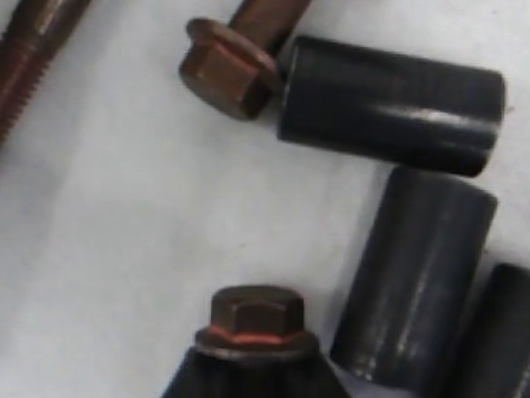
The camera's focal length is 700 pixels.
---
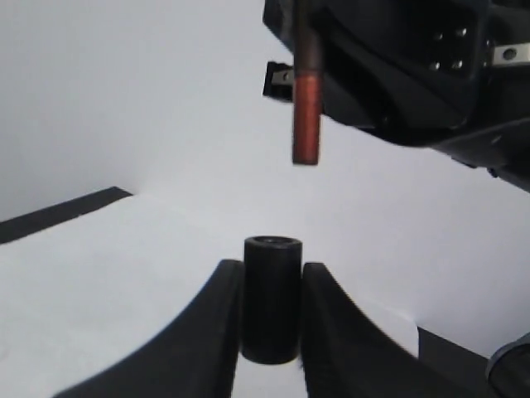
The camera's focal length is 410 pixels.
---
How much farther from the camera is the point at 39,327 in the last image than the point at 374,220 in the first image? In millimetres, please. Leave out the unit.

328

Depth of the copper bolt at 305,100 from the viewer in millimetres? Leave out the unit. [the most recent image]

118

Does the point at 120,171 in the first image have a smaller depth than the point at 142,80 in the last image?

Yes

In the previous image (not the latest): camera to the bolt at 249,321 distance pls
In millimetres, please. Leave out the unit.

108

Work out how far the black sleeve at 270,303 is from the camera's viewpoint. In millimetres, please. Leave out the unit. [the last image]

110

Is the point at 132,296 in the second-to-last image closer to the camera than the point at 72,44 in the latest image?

Yes

